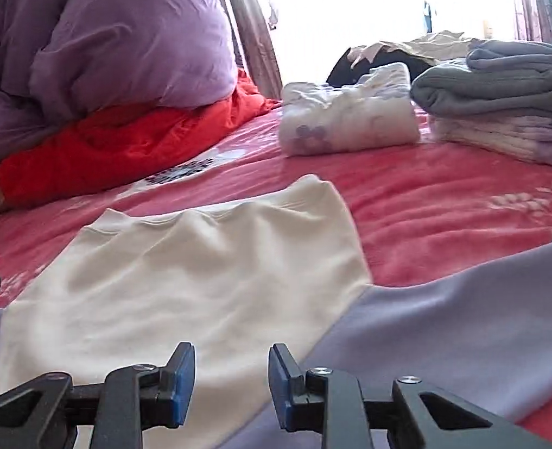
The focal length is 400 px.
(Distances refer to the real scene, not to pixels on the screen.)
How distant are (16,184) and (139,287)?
53.0 cm

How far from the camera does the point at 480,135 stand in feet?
1.646

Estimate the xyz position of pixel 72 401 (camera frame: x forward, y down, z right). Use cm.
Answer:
(7.8, 4.0, -4.6)

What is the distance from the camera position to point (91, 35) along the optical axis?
24.93 inches

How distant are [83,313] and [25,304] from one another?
7.8 centimetres

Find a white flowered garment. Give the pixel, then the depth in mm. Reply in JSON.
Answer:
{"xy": [350, 118], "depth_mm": 552}

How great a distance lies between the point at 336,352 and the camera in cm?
23.6

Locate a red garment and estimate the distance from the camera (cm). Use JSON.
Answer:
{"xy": [128, 145], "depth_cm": 71.2}

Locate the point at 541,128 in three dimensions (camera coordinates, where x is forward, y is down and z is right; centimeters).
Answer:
(40.7, -12.3, 32.7)

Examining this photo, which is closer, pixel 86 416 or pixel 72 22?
pixel 86 416

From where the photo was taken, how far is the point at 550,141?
0.404 m

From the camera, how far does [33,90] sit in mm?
734

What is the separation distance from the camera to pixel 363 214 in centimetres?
39.5

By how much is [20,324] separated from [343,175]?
398mm

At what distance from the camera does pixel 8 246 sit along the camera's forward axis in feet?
1.801

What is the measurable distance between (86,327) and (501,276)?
0.332 meters

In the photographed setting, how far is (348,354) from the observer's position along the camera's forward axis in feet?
0.763

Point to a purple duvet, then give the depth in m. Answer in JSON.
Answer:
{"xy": [84, 48], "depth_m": 0.641}

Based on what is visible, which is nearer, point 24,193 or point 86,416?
point 86,416

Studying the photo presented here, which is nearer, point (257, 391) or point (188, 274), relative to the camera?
point (257, 391)
